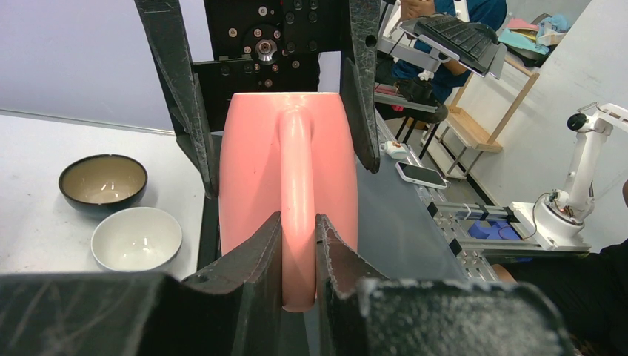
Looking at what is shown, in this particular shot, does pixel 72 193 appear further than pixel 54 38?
No

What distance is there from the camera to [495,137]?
2.585 metres

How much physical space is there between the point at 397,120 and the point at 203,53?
1.300 metres

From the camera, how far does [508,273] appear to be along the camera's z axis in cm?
79.5

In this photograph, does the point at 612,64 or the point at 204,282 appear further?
the point at 612,64

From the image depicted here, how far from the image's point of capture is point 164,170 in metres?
0.665

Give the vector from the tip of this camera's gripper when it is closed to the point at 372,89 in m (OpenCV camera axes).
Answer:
(0.042, -0.074, 0.048)

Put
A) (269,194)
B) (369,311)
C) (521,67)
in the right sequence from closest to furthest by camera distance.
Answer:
(369,311) → (269,194) → (521,67)

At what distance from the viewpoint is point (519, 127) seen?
2.441 meters

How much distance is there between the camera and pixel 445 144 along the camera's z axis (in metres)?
3.056

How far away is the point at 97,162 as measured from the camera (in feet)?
1.804

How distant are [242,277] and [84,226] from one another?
0.570 metres

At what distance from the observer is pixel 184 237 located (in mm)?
556

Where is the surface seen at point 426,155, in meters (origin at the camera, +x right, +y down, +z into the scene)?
(1.070, -0.248, 2.985)

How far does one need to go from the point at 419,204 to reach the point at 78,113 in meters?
0.863

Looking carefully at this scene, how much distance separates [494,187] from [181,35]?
2898 mm

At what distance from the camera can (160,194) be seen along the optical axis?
0.612m

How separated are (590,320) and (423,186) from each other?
502 mm

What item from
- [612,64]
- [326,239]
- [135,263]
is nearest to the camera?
[326,239]

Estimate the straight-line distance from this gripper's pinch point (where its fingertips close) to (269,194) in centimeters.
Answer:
1.8

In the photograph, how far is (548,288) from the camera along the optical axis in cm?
79.2

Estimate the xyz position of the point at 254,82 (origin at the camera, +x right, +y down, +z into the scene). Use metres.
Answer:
(-0.040, -0.069, 0.221)

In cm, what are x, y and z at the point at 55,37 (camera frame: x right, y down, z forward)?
(-52.4, -29.5, 64.7)

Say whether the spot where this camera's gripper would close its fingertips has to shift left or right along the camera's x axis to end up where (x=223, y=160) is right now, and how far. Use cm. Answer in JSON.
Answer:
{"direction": "left", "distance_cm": 4.2}

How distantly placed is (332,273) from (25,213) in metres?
0.631

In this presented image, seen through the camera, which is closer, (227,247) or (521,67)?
(227,247)

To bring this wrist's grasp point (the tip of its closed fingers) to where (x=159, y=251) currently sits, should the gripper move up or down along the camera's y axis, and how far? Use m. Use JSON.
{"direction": "down", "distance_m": 0.093}
